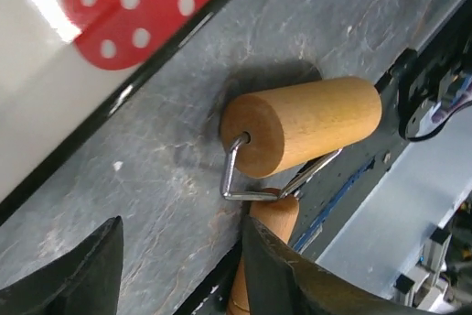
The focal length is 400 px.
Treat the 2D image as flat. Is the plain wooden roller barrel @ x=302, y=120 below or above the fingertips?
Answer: above
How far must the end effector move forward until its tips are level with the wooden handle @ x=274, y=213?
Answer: 2.1 inches
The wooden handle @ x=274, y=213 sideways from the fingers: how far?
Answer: 2.1 inches right
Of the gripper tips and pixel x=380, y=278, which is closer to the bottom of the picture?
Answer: pixel x=380, y=278
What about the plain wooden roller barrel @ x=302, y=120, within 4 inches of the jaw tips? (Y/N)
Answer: Y
